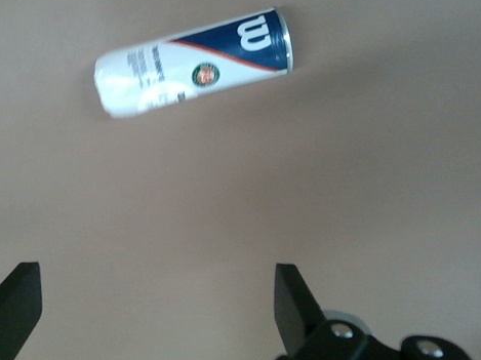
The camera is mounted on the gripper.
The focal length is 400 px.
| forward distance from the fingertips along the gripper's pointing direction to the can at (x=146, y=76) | 0.265 meters |
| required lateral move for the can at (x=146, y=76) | left |
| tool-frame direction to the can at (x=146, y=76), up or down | up |
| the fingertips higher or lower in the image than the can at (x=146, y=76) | lower |
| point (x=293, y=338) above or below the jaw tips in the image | below |
